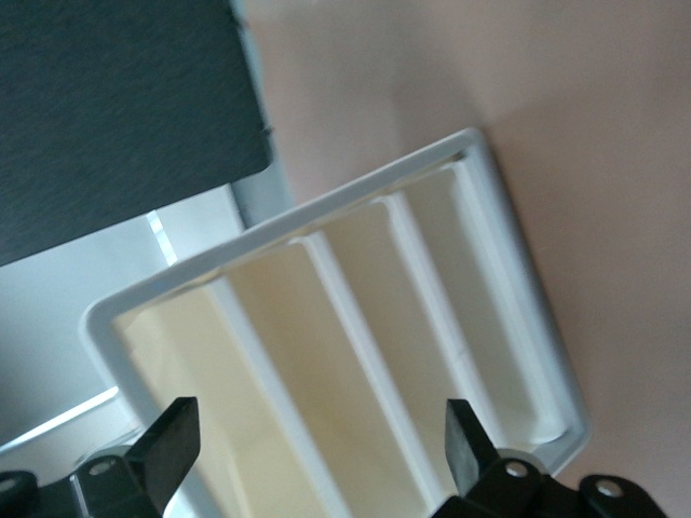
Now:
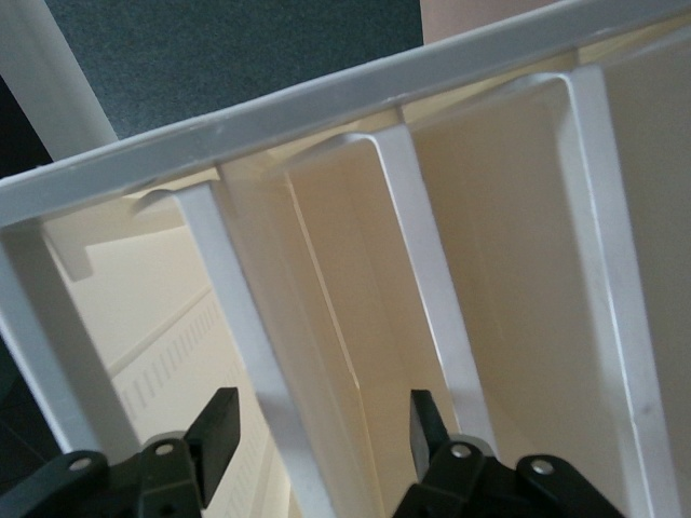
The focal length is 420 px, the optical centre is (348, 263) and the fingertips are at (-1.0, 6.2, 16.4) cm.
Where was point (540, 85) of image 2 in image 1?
[374, 204]
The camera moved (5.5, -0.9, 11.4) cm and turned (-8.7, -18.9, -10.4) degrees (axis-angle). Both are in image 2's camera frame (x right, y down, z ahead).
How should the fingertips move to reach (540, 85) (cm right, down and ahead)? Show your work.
In image 1: (374, 204)
Lens distortion: small
Without the rotation = (374, 204) rotated by (8.7, 18.9, 10.4) degrees = (543, 149)
Shift in y = 149 - 85 = 64 px
Pixels from centre = 149 - 263 = -114 px
Depth = (focal length * move down - pixels from centre * move ahead) / shift = (420 * (-0.9) - (-114) * 11.4) / 64 = (-378 - (-1299.6)) / 64 = 921.6 / 64 = 14.4 cm
Right of the camera = (x - centre x) * depth / focal length = (540 - 348) * 14.4 / 420 = 6.6 cm
Down from the camera = (y - centre y) * depth / focal length = (85 - 263) * 14.4 / 420 = -6.1 cm
From the fingertips = (right, down, depth) - fingertips = (6.6, -6.1, 14.4) - (-1.0, 6.2, 16.4) = (7.6, -12.3, -2.0) cm
Between the fingers? no
